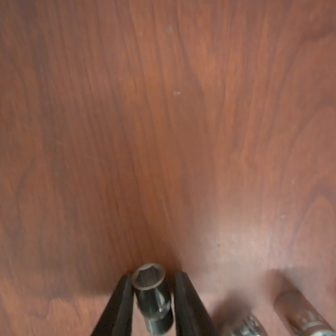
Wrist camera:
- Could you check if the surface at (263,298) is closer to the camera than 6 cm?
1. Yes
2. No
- 2. No
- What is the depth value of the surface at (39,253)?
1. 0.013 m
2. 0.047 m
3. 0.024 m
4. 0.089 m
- 4. 0.089 m
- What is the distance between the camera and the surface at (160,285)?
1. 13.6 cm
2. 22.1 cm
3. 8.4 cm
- 3. 8.4 cm
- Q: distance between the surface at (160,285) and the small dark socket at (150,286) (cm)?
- 0.5 cm
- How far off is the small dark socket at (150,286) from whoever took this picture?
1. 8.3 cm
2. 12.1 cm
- 1. 8.3 cm
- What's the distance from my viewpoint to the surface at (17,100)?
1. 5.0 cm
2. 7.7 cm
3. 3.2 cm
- 2. 7.7 cm
